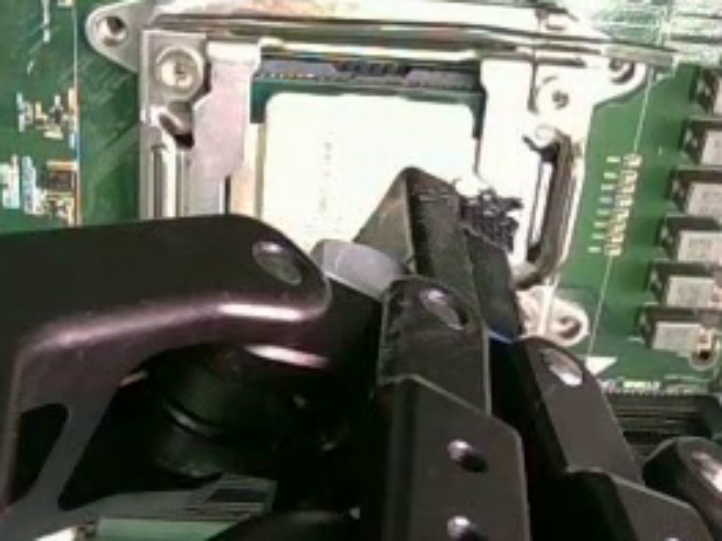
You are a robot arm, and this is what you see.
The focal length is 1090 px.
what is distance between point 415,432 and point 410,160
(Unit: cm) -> Around 11.5 cm, point to point.
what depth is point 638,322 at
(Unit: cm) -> Somewhere near 23.1 cm.
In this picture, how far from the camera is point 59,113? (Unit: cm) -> Maybe 20.3 cm.
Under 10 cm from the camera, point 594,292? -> Nope.
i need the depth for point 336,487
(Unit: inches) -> That's 4.1 in.
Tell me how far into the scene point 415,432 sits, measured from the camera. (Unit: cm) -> Roughly 9.4 cm.
